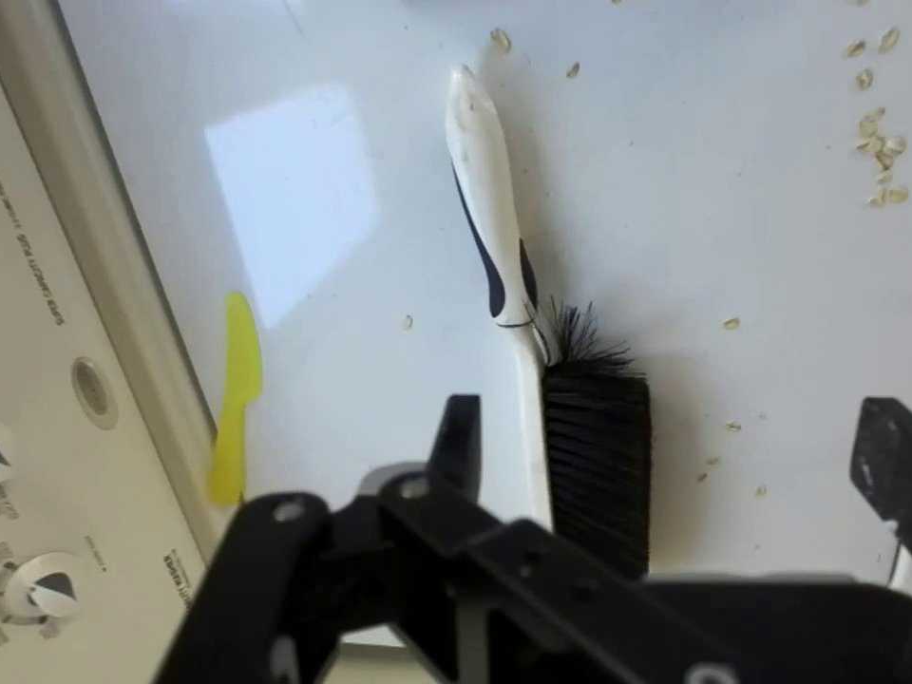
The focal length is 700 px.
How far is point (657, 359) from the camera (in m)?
0.376
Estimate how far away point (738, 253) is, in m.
0.342
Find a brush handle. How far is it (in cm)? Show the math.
Location: (471, 124)
Edge pixels: (459, 65), (517, 326)
Apparent span = √((517 − 459)² + (326 − 65)²) = 267 px
Physical span ≈ 13.0 cm
Depth = focal length × physical span / apparent span = 700 × 13.0 / 267 = 34.1 cm
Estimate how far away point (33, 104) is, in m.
0.362
